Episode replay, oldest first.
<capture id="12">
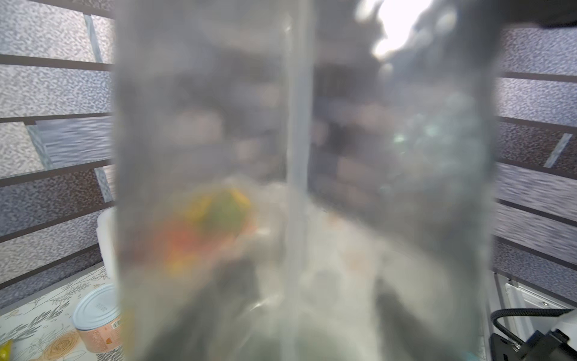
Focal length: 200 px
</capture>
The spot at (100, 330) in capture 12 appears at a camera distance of 302 mm.
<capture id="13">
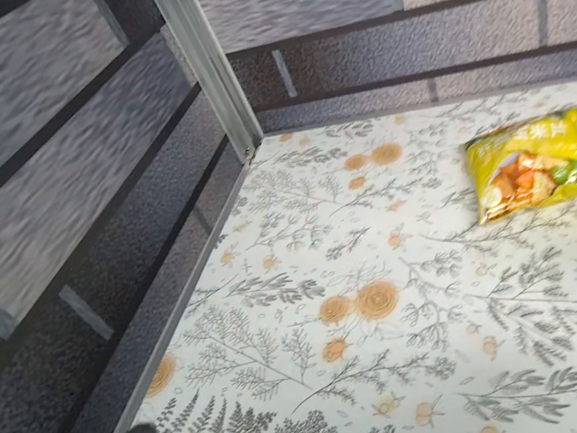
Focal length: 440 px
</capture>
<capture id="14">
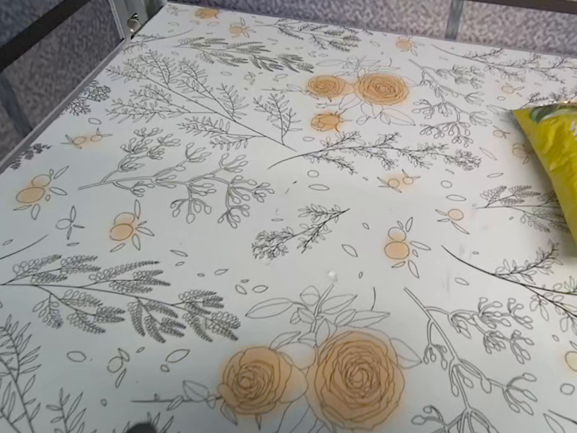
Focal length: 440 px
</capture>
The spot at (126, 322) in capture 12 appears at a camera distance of 294 mm.
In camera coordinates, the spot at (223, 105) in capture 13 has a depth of 687 mm.
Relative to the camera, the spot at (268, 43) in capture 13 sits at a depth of 626 mm.
